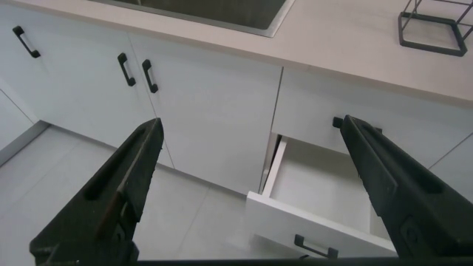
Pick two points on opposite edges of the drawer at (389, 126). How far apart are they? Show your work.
True span ≈ 36.5 cm
Endpoints: (278, 101), (458, 143)
Apparent span = sqrt((458 - 278)^2 + (143 - 101)^2) = 185 px
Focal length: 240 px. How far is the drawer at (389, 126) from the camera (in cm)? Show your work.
Depth = focal length * true span / apparent span = 240 * 36.5 / 185 = 47.4 cm
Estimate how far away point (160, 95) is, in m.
0.696
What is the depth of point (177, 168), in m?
0.999
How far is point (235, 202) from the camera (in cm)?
102.9
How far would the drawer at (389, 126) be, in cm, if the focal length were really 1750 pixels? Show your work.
Depth = focal length * true span / apparent span = 1750 * 36.5 / 185 = 345.3 cm
